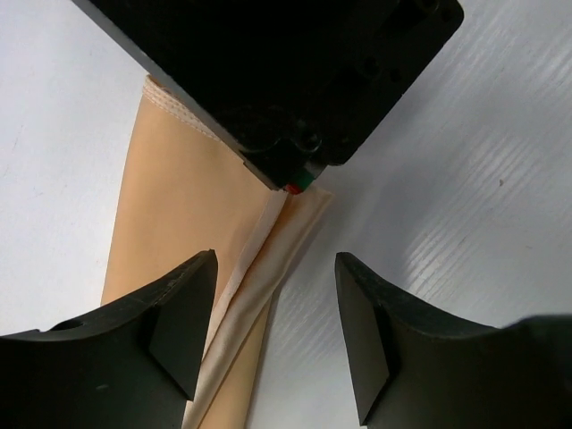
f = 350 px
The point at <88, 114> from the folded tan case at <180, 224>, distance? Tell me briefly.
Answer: It comes to 9.0 centimeters.
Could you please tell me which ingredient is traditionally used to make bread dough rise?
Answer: Yeast.
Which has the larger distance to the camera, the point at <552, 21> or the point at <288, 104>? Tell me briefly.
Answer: I'd go with the point at <552, 21>.
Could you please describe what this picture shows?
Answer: A folded tan fabric item lies on a pale grey surface, seen past two black gripper fingers and a dark piece of equipment at the top.
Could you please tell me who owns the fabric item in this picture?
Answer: I'm afraid the photo can't tell me who owns it.
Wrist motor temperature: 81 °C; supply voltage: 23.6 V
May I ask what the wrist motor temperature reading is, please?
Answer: 81 °C
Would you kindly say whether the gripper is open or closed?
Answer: It is open.
